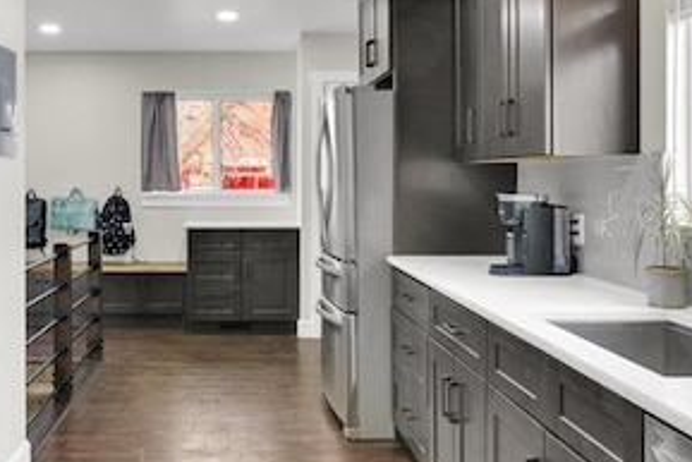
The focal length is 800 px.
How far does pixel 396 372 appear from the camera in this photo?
409cm

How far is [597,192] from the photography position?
3.32 m

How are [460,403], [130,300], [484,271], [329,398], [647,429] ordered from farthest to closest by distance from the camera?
[130,300], [329,398], [484,271], [460,403], [647,429]

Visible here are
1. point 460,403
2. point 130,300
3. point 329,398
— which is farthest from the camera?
point 130,300

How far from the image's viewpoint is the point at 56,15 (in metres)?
5.79

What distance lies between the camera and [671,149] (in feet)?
9.01

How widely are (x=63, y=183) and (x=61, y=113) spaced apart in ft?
2.23

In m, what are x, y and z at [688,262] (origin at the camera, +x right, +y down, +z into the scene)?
(1.02, 0.08, 2.66)

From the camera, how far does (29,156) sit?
7405 mm

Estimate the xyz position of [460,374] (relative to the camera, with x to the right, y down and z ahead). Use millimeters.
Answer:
(382, 491, 2953)

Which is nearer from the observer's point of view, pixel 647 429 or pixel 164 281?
pixel 647 429

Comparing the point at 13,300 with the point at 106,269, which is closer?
the point at 13,300

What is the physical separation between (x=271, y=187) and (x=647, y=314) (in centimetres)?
549

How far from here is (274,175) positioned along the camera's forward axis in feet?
25.3

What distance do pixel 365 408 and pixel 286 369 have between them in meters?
1.59

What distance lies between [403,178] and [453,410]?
4.65 feet

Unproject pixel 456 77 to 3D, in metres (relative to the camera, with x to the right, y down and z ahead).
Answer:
(0.53, -0.77, 4.07)

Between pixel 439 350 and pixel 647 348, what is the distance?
92cm

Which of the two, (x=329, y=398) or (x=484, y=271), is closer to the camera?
(x=484, y=271)

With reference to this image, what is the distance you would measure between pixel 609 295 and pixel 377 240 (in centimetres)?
139

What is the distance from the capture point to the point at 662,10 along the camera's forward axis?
275 centimetres

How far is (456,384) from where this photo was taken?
300 centimetres

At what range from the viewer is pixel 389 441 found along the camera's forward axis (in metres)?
4.17
